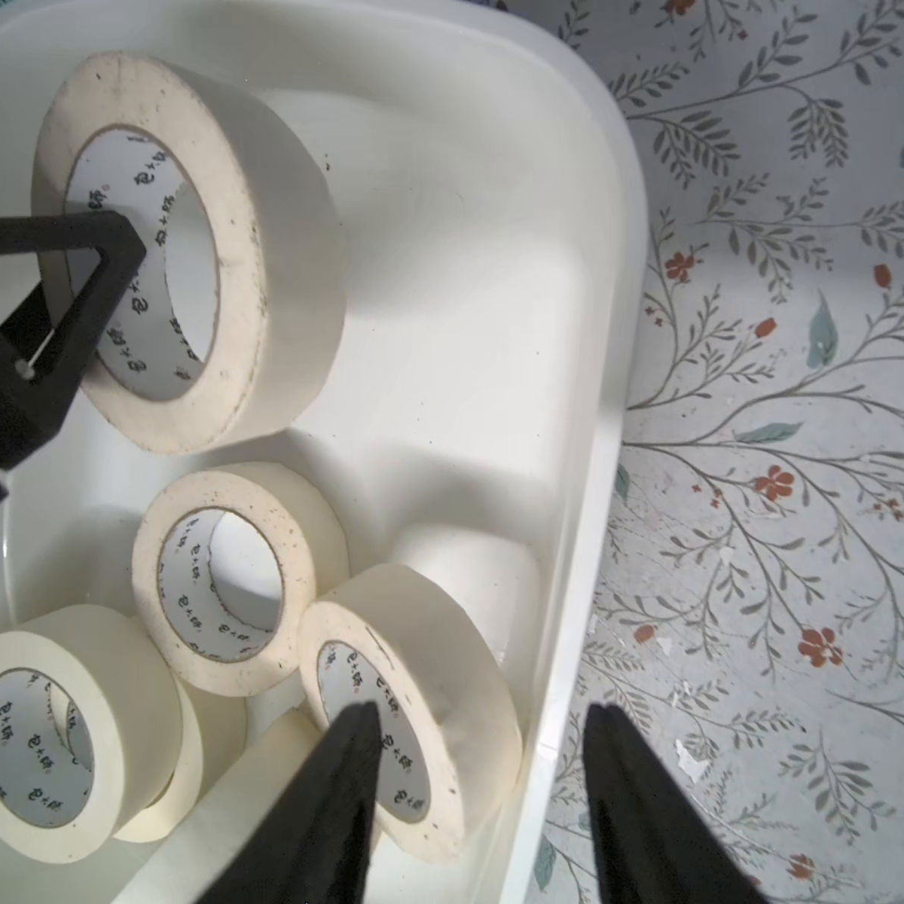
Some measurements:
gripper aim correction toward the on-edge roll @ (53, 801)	left 23.5 centimeters; down 19.7 centimeters
